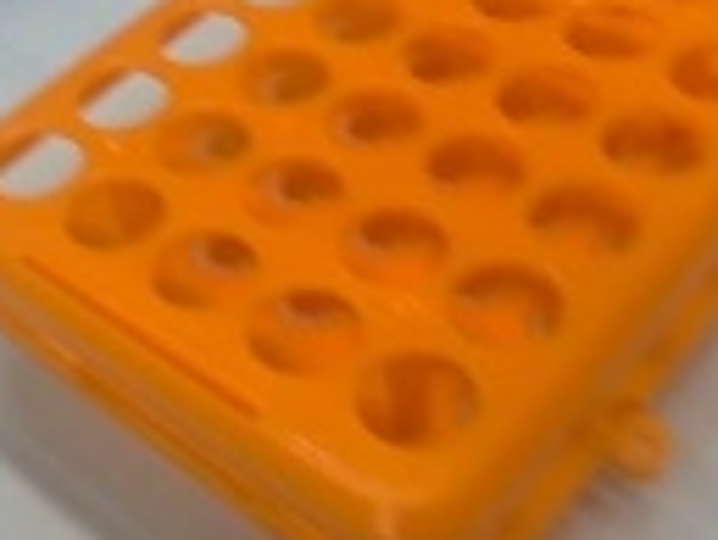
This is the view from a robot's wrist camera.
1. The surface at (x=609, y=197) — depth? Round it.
21 cm
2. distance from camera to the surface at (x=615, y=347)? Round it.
19 cm
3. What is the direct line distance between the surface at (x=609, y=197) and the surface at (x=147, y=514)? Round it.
10 cm
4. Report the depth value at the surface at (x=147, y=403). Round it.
20 cm
